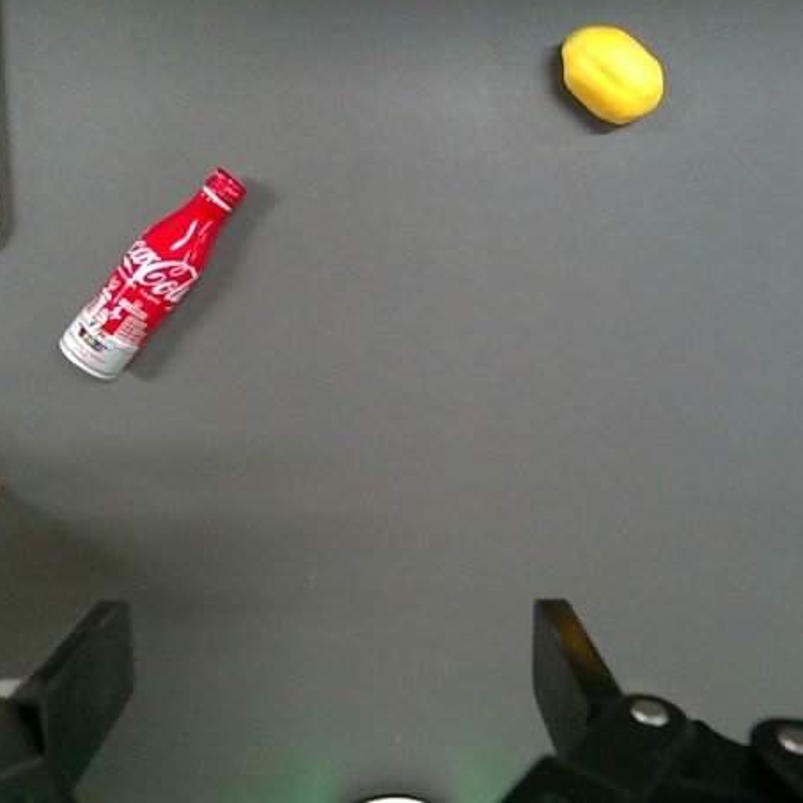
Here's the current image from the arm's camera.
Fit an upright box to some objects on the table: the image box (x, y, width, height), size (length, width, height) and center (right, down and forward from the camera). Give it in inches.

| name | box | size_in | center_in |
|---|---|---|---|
| red coca-cola bottle | [60, 170, 185, 209] | [7.3, 2.0, 2.0] | [-7.4, -3.9, 20.6] |

